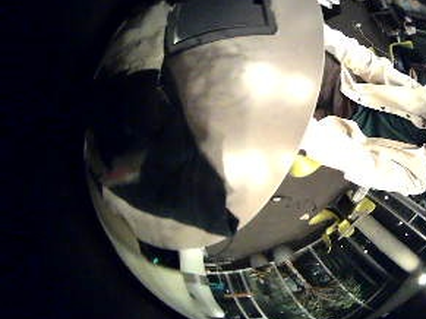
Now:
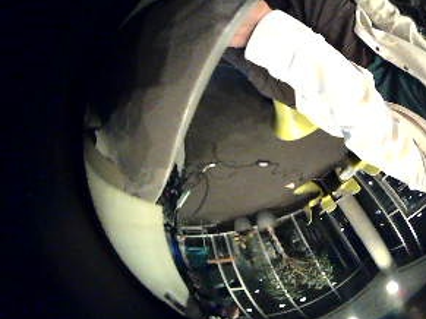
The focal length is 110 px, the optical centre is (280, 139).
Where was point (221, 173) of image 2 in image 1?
hidden
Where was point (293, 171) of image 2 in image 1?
[306, 203]
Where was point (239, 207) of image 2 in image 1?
[254, 243]
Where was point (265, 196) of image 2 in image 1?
[280, 231]
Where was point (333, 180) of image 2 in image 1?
[346, 204]
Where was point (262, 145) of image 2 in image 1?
hidden
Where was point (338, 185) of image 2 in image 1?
[353, 207]
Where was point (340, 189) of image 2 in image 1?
[355, 211]
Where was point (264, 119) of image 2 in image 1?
hidden
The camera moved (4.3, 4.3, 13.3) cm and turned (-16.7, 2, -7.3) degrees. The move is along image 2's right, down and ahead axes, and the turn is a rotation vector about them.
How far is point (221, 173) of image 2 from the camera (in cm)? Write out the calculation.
In image 1: hidden, so can't triangulate
Depth by eye ≈ 117.2 cm
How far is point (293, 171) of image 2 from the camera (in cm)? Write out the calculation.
In image 1: (306, 203)
Lens distortion: too large to triangulate
Depth by eye ≈ 178.8 cm
